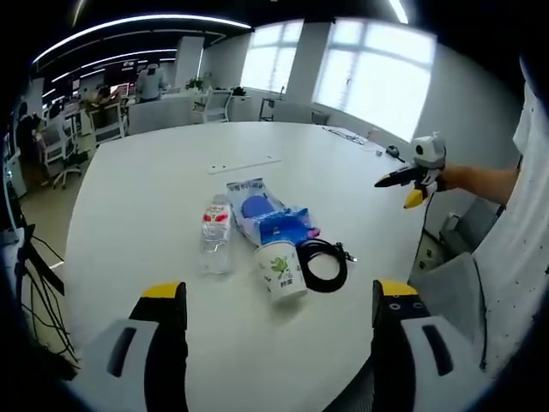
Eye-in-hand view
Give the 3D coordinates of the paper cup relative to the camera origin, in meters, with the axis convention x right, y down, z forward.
(-0.003, 0.081, 0.243)

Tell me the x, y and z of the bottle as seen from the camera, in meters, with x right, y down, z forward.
(-0.098, 0.090, 0.260)

